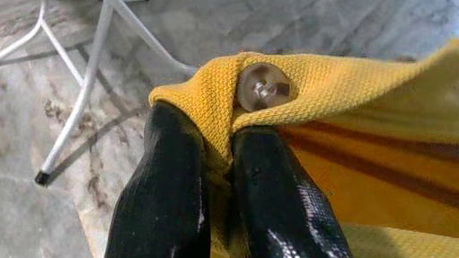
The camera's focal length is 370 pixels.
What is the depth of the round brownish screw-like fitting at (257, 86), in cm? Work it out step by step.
True span: about 1.2 cm
Endpoints: (236, 91), (289, 79)
Span in pixels = sqrt((289 - 236)^2 + (91 - 79)^2) = 54 px
Depth = focal length * true span / span in pixels = 370 * 1.2 / 54 = 8.2 cm
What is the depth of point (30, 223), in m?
0.807
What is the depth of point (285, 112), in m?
0.080
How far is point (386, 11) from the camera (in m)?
1.309
